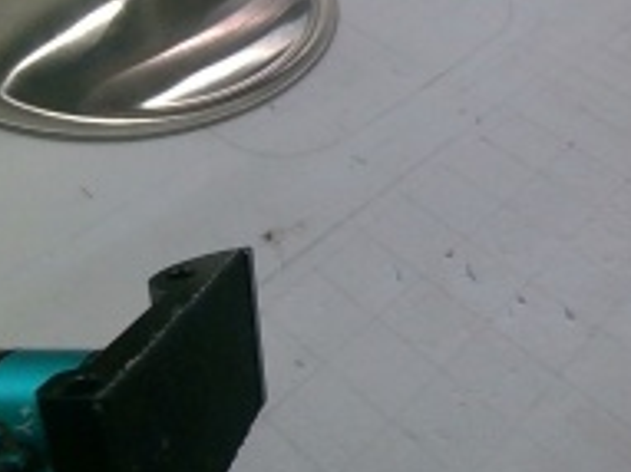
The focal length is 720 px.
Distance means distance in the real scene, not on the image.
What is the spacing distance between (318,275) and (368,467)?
0.191ft

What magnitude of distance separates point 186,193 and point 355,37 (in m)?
0.098

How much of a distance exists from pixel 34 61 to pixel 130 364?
21.6 centimetres

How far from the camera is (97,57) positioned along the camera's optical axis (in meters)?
0.263

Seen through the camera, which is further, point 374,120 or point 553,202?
point 374,120

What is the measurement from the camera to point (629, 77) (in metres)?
0.261

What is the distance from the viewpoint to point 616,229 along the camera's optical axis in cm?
21.1

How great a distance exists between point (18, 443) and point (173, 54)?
0.206 m

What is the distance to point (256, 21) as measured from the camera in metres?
0.279

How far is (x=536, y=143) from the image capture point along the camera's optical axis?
0.238 metres

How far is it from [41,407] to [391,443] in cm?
11.6

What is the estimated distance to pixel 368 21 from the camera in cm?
28.7

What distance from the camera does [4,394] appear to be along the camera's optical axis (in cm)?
8.0

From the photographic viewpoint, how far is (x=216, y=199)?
22.6 cm

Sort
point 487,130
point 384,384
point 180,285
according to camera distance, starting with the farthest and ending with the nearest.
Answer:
point 487,130 → point 384,384 → point 180,285

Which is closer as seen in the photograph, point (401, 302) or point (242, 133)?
point (401, 302)

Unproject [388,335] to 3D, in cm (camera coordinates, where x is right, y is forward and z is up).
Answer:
(2.0, 19.1, -2.6)

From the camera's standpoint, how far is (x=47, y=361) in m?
0.083

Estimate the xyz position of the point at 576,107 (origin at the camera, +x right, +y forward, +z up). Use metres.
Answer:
(0.095, 0.250, 0.048)

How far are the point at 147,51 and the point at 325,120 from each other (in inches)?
2.64

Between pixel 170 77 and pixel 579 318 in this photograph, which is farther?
pixel 170 77

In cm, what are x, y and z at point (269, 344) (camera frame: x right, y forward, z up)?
(-1.1, 19.1, -2.8)

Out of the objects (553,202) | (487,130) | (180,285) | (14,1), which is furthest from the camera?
(14,1)
